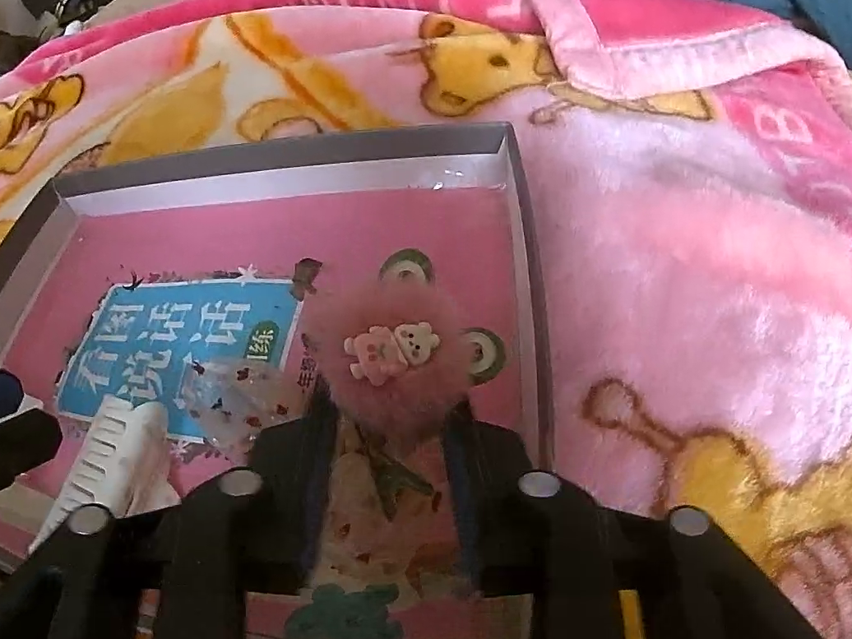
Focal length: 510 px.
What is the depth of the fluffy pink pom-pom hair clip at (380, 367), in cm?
10.2
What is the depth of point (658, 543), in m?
0.058
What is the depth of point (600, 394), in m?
0.170
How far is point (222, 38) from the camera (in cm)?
43.4
